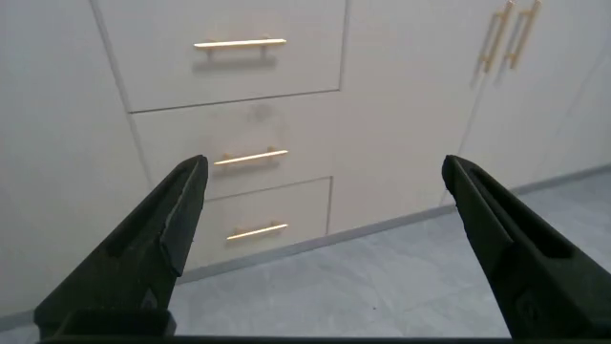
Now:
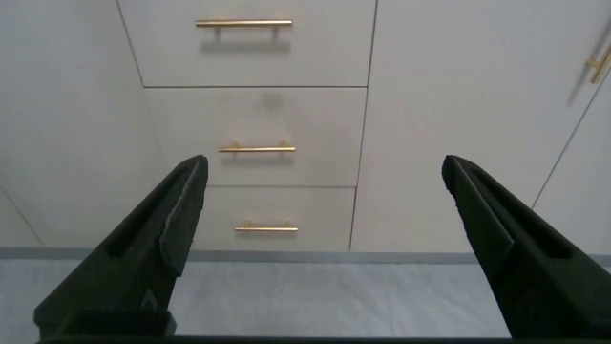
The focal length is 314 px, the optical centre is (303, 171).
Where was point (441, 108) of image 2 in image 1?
[393, 100]
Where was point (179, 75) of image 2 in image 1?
[170, 97]
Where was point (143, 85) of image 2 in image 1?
[128, 111]
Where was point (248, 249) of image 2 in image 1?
[234, 258]
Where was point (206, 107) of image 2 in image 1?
[198, 125]
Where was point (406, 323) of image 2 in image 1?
[386, 280]
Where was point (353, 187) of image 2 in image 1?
[329, 177]
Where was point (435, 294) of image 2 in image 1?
[399, 252]
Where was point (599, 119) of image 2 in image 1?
[487, 95]
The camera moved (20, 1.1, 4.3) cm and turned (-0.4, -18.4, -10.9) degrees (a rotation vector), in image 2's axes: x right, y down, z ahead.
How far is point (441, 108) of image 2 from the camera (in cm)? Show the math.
In image 1: (393, 100)
Lens distortion: small
With the camera's turn undone = (393, 100) rotated by (0.4, 18.4, 10.9) degrees = (533, 117)
Shift in x = 533 - 441 = 92 px
Pixels from centre = 533 - 303 = 230 px
Depth = (focal length × move right - pixels from centre × move ahead) / shift = (314 × 20 - 230 × 4.3) / 92 = (6280 - 989) / 92 = 5291 / 92 = 57.5 cm
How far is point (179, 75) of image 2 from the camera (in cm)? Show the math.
In image 1: (170, 97)
Lens distortion: small
With the camera's turn undone = (170, 97) rotated by (0.4, 18.4, 10.9) degrees = (292, 87)
Shift in x = 292 - 179 = 113 px
Pixels from centre = 292 - 303 = -11 px
Depth = (focal length × move right - pixels from centre × move ahead) / shift = (314 × 20 - (-11) × 4.3) / 113 = (6280 - (-47.3)) / 113 = 6327.3 / 113 = 56.0 cm
